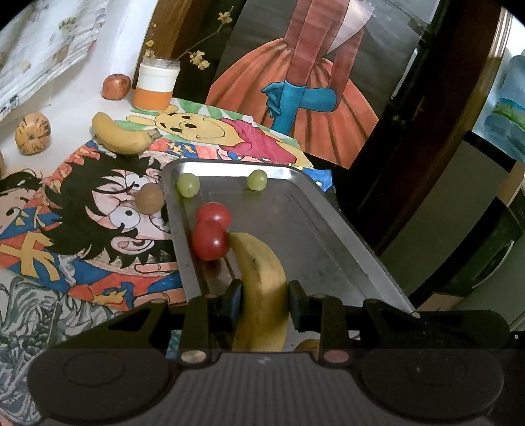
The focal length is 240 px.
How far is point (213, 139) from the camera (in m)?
0.387
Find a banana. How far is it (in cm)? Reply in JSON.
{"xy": [121, 141], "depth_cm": 24.1}
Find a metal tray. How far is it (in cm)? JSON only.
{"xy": [320, 250], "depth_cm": 25.0}
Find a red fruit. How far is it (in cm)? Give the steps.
Position in the image: (208, 237)
Endpoints: (206, 220), (212, 260)
Size in pixels = sqrt((212 - 206)^2 + (260 - 220)^2) = 40 px
Real size ≈ 3.1 cm
Distance from the camera = focal length * real size / size in pixels = 240 * 3.1 / 40 = 18.6 cm
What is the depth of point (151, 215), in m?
0.205
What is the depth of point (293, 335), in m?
0.167
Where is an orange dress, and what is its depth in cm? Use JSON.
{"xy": [334, 136], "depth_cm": 81.6}
